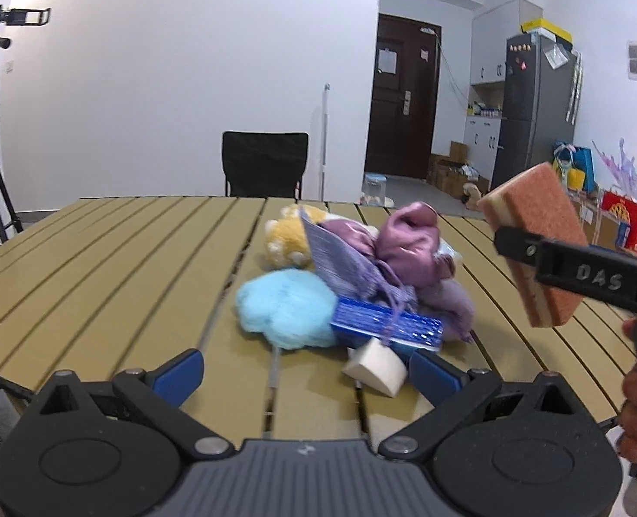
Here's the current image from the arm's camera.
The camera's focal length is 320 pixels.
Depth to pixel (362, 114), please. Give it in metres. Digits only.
1.67
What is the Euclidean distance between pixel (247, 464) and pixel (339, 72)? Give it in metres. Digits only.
1.86
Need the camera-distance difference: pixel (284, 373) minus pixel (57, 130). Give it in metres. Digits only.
-1.34
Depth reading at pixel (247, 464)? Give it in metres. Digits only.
0.05
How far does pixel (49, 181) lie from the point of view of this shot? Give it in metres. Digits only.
1.70
